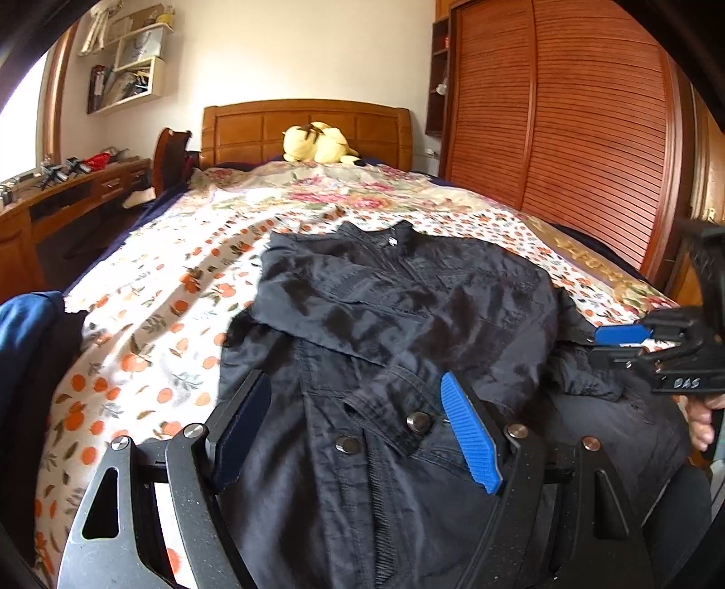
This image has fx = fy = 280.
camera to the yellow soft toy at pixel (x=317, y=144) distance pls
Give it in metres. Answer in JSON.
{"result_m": 1.395}
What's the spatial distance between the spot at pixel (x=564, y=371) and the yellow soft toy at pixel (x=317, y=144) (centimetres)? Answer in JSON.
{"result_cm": 159.1}
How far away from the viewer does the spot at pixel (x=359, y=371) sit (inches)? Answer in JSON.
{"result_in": 9.7}
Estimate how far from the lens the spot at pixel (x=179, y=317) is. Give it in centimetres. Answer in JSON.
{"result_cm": 30.2}
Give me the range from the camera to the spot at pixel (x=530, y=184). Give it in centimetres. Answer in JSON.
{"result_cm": 94.5}
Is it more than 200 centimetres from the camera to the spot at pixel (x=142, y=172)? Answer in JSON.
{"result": false}
